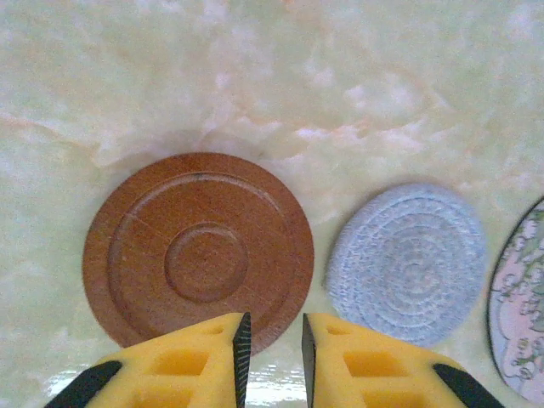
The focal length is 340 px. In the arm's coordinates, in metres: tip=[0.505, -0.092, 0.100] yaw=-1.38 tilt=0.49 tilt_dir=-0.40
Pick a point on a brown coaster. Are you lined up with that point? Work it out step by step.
Brown coaster: at (201, 238)
Spot straight below the gripper: (235, 249)
Offset right in the picture ≈ -0.016 m
Offset up in the picture ≈ 0.006 m
Picture right, in the arm's axes = (cos(yaw), sin(yaw)) = (cos(-1.38), sin(-1.38)) = (0.190, -0.982)
Picture up, in the arm's axes = (-sin(yaw), cos(yaw)) = (0.982, 0.190)
Move = offset right * picture right + offset up * picture up = -0.016 * (0.190, -0.982) + 0.006 * (0.982, 0.190) = (0.003, 0.017) m
Target = tip + move = (0.505, -0.092) + (0.003, 0.017) = (0.508, -0.075) m
Distance to move = sqrt(0.003^2 + 0.017^2) = 0.017 m
Lined up (within 0.02 m)? 0.017 < 0.02, so yes
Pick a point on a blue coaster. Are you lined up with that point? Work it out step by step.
Blue coaster: at (406, 265)
Spot straight below the gripper: (235, 249)
Offset right in the picture ≈ 0.103 m
Offset up in the picture ≈ -0.017 m
Picture right, in the arm's axes = (cos(yaw), sin(yaw)) = (cos(-1.38), sin(-1.38)) = (0.190, -0.982)
Picture up, in the arm's axes = (-sin(yaw), cos(yaw)) = (0.982, 0.190)
Move = offset right * picture right + offset up * picture up = 0.103 * (0.190, -0.982) + (-0.017) * (0.982, 0.190) = (0.003, -0.104) m
Target = tip + move = (0.505, -0.092) + (0.003, -0.104) = (0.508, -0.196) m
Distance to move = sqrt(0.003^2 + (-0.104)^2) = 0.104 m
Lined up (within 0.02 m)? 0.104 >= 0.02, so no
